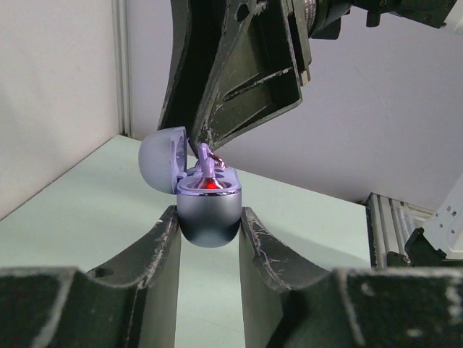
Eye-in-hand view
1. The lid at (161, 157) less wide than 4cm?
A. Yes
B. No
A
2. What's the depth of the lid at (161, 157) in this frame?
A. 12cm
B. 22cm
A
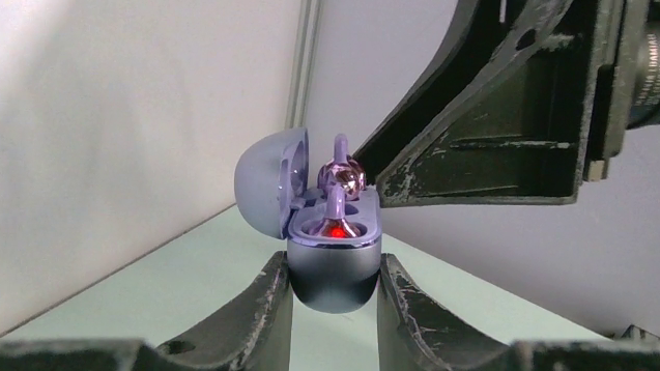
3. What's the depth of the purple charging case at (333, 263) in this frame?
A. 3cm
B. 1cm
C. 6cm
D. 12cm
D
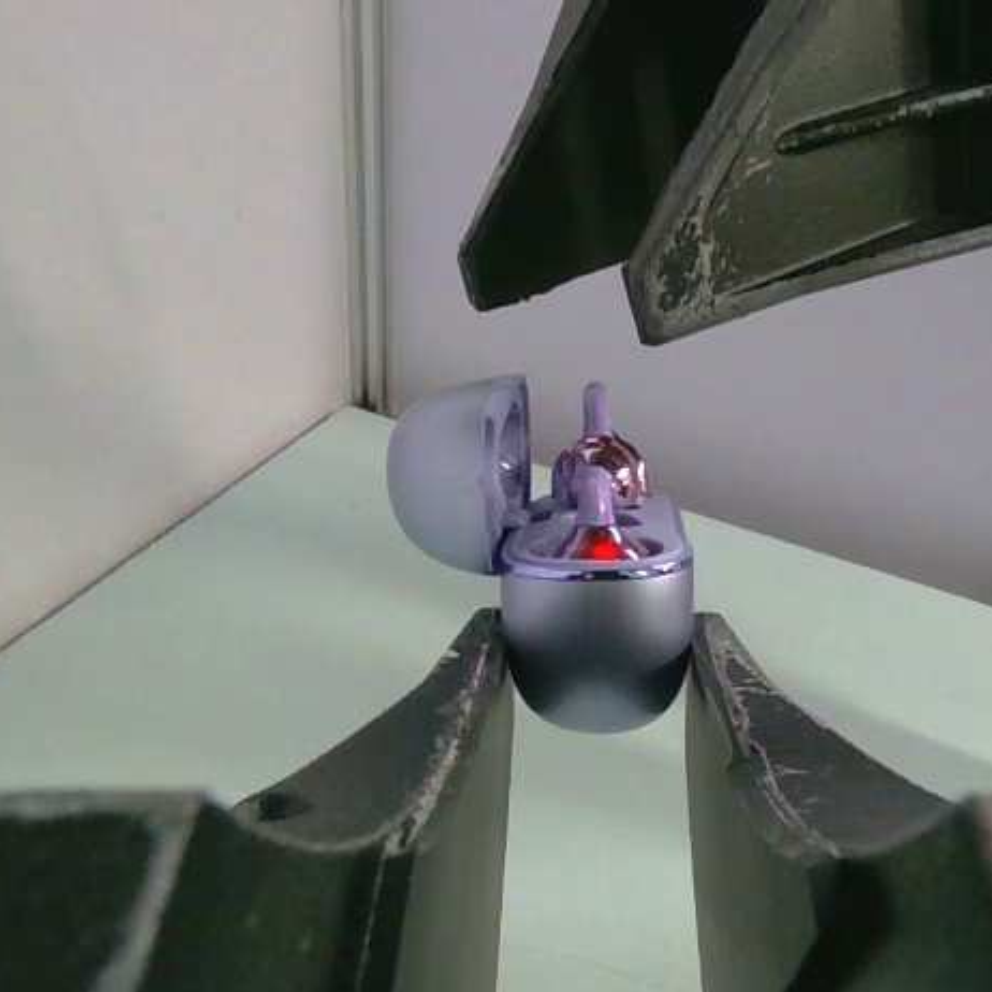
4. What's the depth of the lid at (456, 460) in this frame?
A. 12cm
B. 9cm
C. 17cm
A
